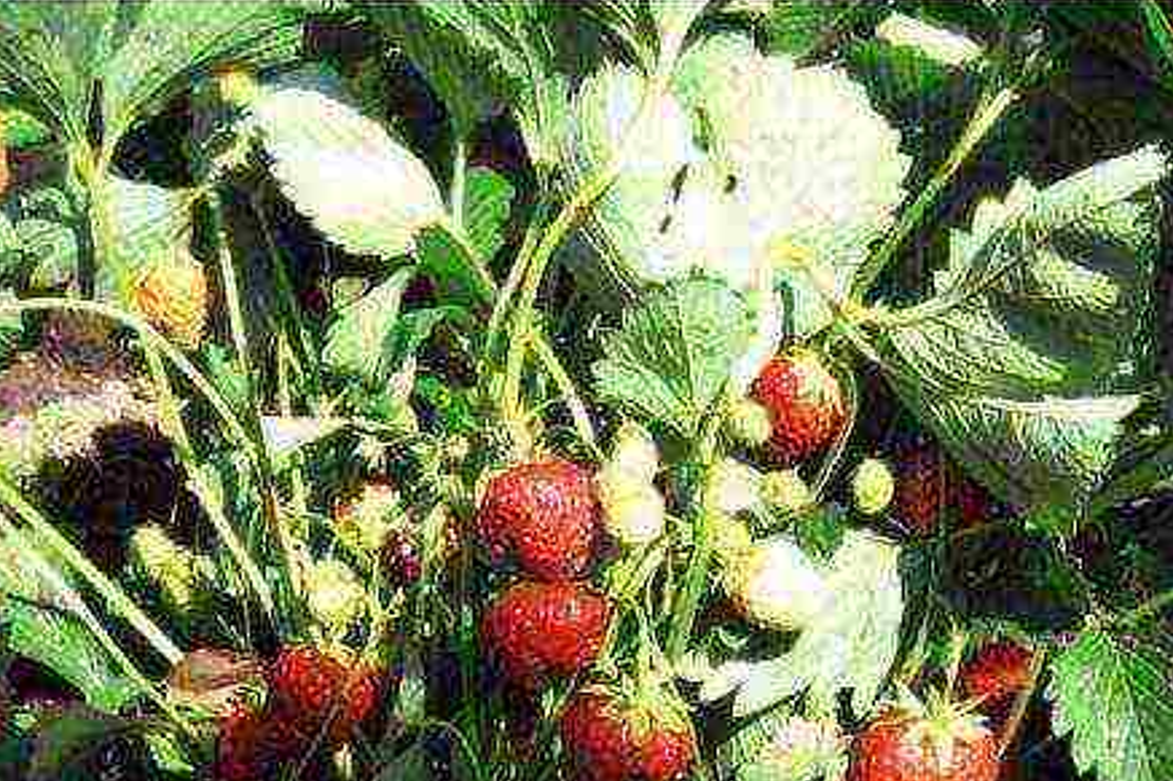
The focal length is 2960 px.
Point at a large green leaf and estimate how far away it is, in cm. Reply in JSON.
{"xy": [1037, 334], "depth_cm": 60.0}
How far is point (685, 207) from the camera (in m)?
0.628
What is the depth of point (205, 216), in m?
0.705
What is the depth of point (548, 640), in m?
0.606
